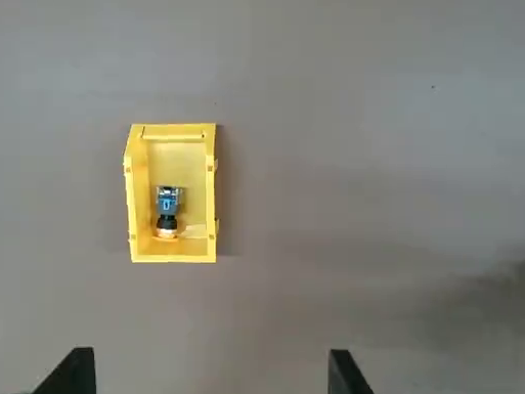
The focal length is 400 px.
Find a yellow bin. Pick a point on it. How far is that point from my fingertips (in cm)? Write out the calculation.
Where the fingertips would meet: pixel (214, 355), depth ≈ 15.6 cm
Yellow bin: pixel (173, 155), depth ≈ 55.8 cm
Ahead = object depth - fingertip depth = 55.8 - 15.6 = 40.2 cm
Right of the fingertips ≈ -7.8 cm
Down from the fingertips ≈ -15.1 cm
Total distance = sqrt(ahead^2 + right^2 + down^2) = sqrt(40.2^2 + (-7.8)^2 + (-15.1)^2) = 43.6 cm
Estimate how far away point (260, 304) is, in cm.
62.3
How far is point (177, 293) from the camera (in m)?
0.622
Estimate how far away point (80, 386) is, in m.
0.129
